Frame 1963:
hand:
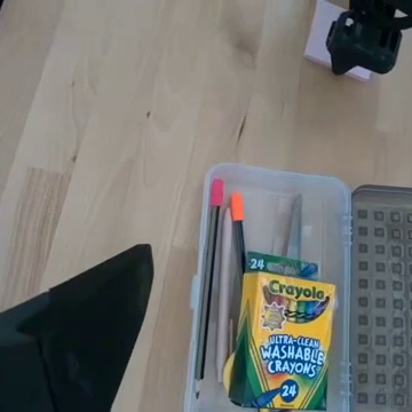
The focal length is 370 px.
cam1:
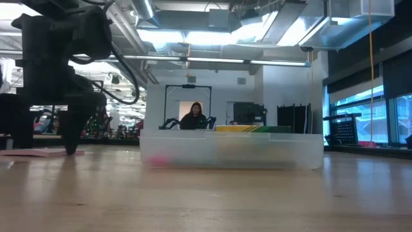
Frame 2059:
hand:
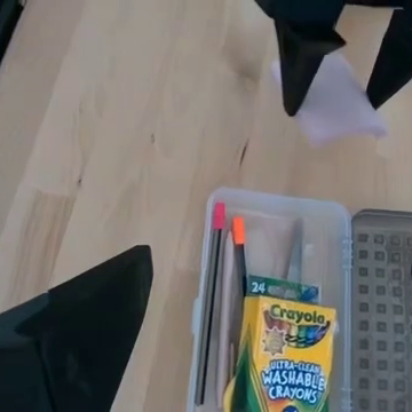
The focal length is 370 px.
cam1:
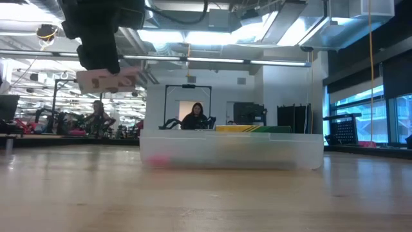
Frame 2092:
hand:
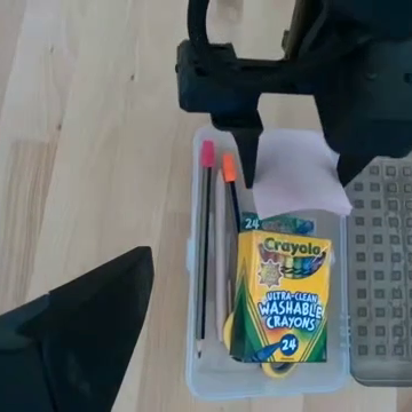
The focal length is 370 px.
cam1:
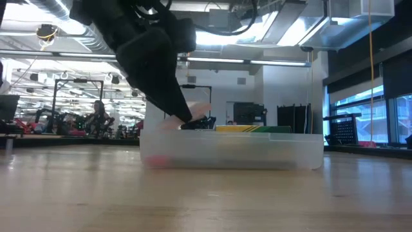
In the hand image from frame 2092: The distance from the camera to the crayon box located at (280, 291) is 27.6 centimetres.
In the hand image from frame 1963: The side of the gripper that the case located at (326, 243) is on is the right.
